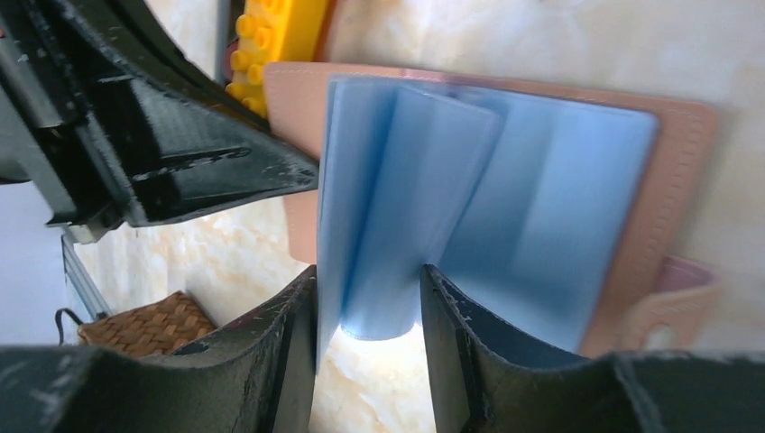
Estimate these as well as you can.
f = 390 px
**Is the gap between the fingertips and the brown card holder at (296, 80) smaller than 60 millimeters? True or false?**
False

